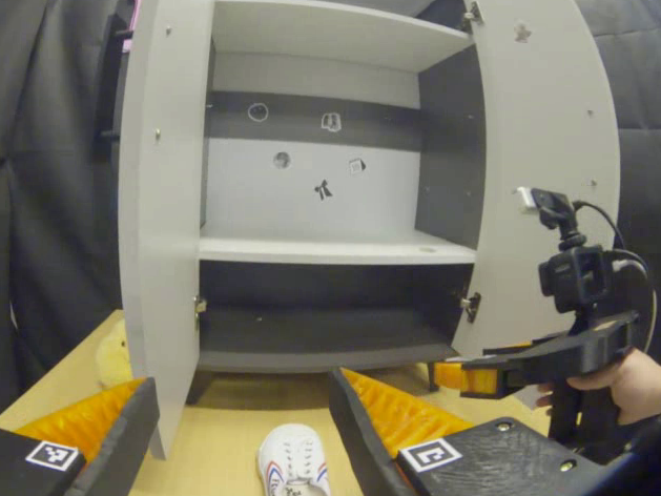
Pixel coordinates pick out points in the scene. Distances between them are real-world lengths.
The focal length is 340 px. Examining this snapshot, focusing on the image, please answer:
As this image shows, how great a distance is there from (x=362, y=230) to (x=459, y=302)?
0.30 m

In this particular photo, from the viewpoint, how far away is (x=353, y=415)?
119mm

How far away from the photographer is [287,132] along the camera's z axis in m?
0.68

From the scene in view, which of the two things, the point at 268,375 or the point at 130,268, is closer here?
the point at 130,268

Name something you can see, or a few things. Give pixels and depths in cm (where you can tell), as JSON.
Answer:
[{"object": "wooden floor", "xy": [213, 484]}, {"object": "cabinet", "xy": [329, 148], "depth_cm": 71.0}]

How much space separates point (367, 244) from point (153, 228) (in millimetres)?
417

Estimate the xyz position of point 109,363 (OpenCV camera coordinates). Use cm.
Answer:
(-34.1, 23.0, 43.3)

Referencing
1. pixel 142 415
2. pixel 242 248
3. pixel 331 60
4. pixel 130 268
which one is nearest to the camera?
pixel 142 415

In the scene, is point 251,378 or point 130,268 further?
point 251,378

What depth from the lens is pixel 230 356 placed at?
513 mm

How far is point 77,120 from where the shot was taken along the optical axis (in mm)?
599

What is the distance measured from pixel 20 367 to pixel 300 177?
103.5 centimetres

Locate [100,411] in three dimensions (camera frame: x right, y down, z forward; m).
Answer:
(-0.083, 0.078, 0.095)

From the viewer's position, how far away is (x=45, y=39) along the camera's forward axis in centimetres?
48.0

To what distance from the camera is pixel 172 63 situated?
20.3cm

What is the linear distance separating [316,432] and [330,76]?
79.3 cm

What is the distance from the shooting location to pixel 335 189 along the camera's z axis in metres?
0.74

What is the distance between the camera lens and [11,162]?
544 mm
